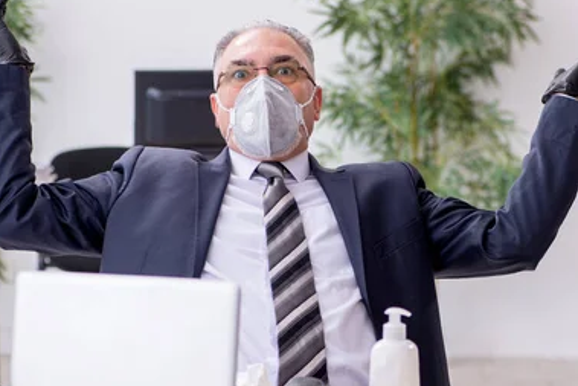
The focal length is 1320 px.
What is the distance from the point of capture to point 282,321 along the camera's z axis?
2.26 metres

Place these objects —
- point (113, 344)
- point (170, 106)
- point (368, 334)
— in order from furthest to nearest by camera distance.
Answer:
point (170, 106)
point (368, 334)
point (113, 344)

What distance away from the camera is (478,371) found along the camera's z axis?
540cm

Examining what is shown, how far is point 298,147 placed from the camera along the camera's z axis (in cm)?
247

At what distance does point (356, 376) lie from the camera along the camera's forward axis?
230 cm

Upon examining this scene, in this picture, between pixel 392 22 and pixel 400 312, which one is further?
pixel 392 22

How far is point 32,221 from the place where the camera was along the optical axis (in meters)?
2.30

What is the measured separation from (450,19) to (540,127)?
315cm

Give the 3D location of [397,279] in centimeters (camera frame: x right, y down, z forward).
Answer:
(19, 15, 235)

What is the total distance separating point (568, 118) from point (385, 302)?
46 cm

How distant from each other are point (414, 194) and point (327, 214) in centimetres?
17

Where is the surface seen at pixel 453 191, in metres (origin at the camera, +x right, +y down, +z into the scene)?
(0.66, -0.01, 5.29)

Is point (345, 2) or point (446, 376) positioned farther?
point (345, 2)

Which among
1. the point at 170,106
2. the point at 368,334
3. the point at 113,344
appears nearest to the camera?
the point at 113,344

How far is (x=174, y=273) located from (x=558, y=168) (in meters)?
0.69

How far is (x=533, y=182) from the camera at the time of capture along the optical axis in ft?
7.26

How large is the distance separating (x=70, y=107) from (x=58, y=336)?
4.18 m

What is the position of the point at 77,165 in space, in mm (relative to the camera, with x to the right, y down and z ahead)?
(-773, -100, 4860)

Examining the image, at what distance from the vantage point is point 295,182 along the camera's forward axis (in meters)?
2.46

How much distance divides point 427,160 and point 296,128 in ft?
10.2

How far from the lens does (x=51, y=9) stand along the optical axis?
18.4 feet

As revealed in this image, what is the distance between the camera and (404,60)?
5395 mm

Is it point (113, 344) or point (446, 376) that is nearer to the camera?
point (113, 344)
